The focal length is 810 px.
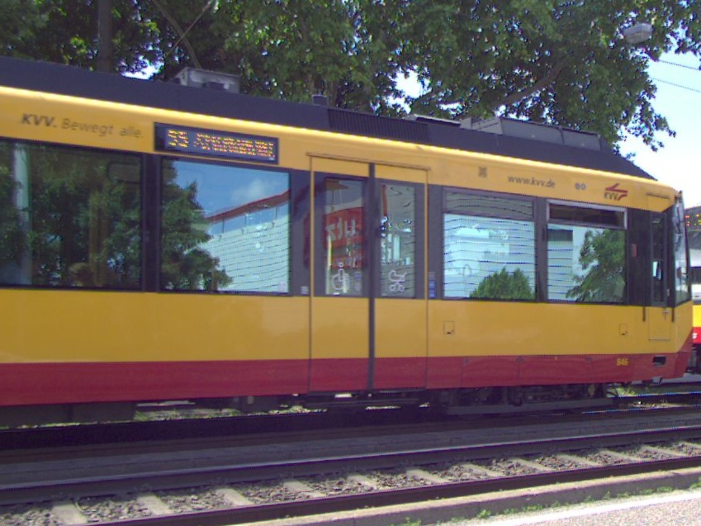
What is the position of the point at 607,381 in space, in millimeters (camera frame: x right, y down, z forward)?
(3655, 1624, 11373)

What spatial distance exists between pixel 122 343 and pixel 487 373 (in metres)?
4.52

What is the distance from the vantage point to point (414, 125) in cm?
995

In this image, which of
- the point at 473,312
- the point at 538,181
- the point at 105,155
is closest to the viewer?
the point at 105,155

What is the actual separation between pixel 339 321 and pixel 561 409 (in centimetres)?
408

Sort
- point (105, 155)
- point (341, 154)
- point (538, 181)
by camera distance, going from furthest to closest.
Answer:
point (538, 181), point (341, 154), point (105, 155)

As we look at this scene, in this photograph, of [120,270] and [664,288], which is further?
[664,288]

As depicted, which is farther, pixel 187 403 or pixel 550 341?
pixel 550 341

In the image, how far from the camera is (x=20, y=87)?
7720mm

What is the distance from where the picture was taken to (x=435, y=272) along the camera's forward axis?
978cm

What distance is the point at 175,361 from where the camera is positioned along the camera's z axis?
8185mm

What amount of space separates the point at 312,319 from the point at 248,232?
1.16 metres

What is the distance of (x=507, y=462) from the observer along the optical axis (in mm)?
8275

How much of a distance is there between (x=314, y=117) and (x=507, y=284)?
3.24 meters

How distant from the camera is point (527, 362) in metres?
10.4

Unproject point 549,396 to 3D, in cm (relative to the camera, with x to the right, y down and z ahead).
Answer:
(271, 175, 1091)

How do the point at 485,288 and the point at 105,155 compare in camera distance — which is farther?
the point at 485,288

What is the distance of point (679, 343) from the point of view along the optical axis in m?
11.8

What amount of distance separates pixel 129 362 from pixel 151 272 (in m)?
0.93

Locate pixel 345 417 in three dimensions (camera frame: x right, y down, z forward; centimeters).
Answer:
(-6, 207, 1128)

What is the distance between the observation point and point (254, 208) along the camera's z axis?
8.73 metres

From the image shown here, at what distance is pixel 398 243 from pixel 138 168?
11.3 ft

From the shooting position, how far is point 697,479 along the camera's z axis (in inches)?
265
